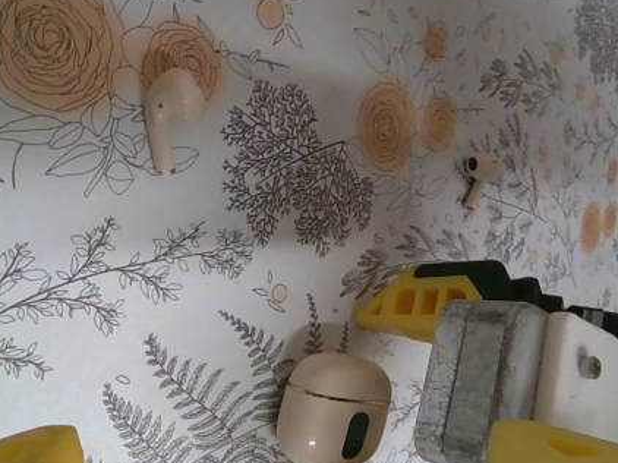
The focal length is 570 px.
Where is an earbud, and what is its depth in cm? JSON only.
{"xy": [173, 98], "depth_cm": 17.1}
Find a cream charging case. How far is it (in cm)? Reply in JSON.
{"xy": [336, 399], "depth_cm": 21.5}
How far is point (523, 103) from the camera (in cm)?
33.6
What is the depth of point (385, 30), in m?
0.245
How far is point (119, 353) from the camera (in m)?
0.177
